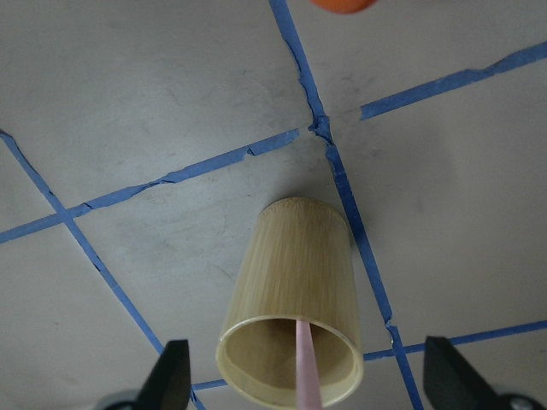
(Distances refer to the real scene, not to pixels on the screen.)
Prompt: Between the spot at (497, 220) and the spot at (68, 172), what's the distance?
Response: 13.7 inches

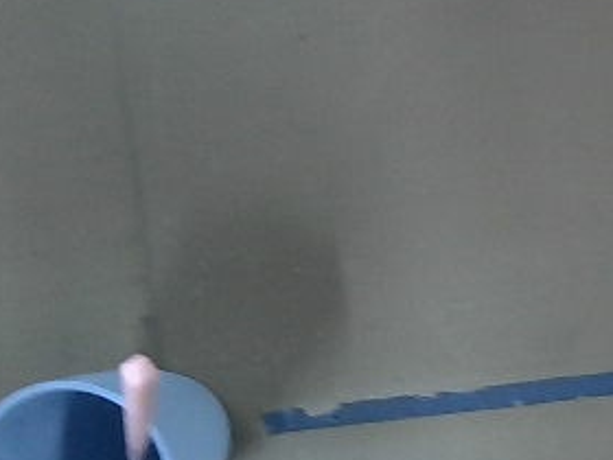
Prompt: Between the spot at (493, 90) and the spot at (316, 36), what's the distance?
Response: 3.2 inches

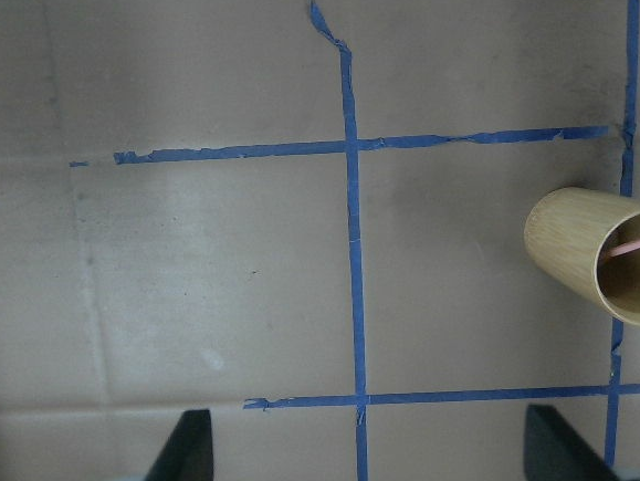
Prompt: Between the spot at (133, 384) and the spot at (76, 241), what's the distance?
Response: 5.8 inches

